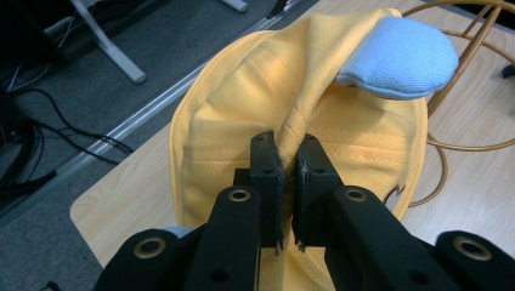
Suppose the planner mirrors the frame horizontally. Which side, right or left, holds the blue ear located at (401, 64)?
(A) left
(B) right
Answer:
A
Which half, bottom or top, does the blue ear occupy after the frame is given a three-quarter turn clockwise?
(A) top
(B) bottom
Answer:
A
